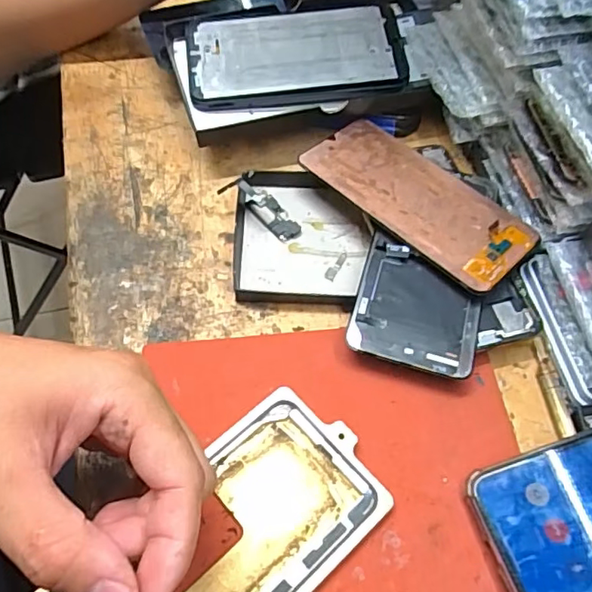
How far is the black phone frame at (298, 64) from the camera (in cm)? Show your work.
Edge pixels: (188, 71), (404, 49)
Actual size: about 16.0 cm
Size in pixels = sqrt((404 - 188)^2 + (71 - 49)^2) = 217 px
Focal length: about 560 px
Distance = focal length * actual size / size in pixels = 560 * 16.0 / 217 = 41.3 cm
